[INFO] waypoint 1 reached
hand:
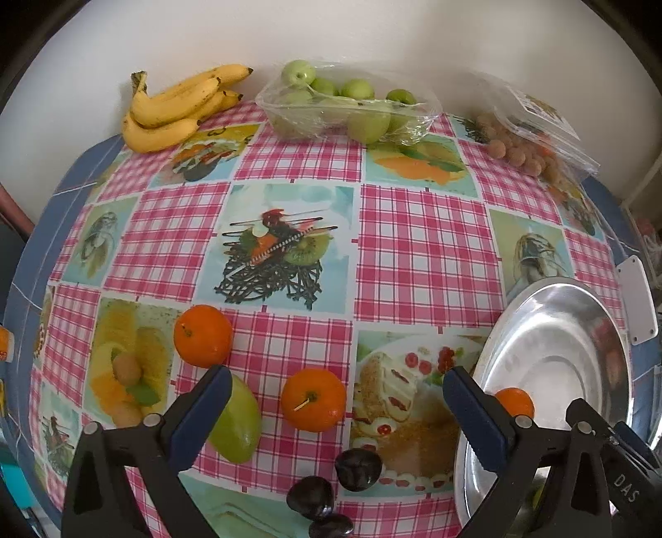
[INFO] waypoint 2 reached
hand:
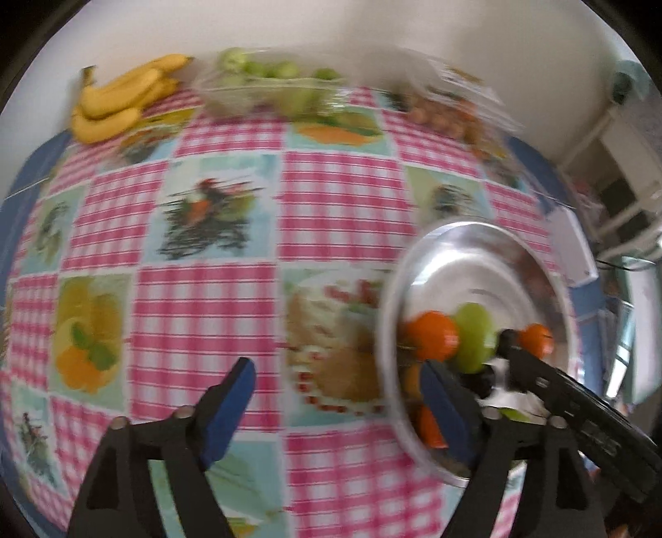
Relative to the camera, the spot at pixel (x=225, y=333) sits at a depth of 16.3 centimetres.
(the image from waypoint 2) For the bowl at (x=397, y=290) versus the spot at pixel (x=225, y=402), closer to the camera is the spot at pixel (x=225, y=402).
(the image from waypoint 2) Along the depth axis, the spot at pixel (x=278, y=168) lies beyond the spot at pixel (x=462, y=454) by 15.1 centimetres.
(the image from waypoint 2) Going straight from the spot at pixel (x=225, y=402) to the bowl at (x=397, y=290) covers 12.1 centimetres.
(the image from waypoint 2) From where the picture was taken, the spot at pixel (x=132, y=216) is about 17.4 centimetres away.
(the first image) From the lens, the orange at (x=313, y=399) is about 12.1 centimetres away.
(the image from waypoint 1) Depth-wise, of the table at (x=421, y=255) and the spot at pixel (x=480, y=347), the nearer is the spot at pixel (x=480, y=347).
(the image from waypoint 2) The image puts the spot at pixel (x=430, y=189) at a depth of 23.7 centimetres.
